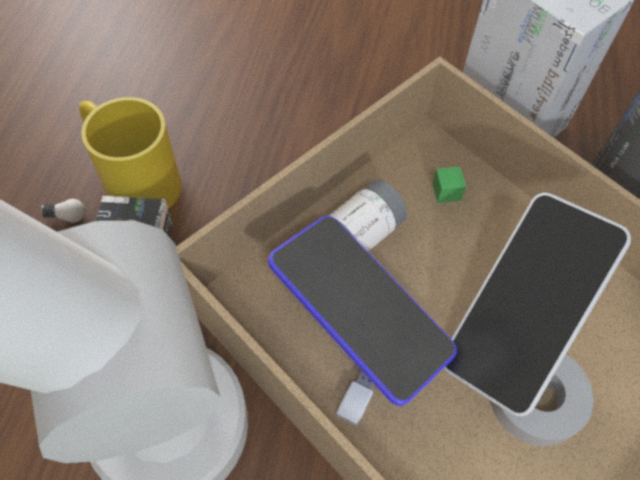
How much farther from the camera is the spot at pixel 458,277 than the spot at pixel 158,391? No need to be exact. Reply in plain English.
Depth difference is 10 inches.

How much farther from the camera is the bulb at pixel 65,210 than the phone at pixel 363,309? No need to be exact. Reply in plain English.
Depth difference is 3 inches.

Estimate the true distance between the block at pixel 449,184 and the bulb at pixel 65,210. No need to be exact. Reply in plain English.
My estimate is 13 inches.

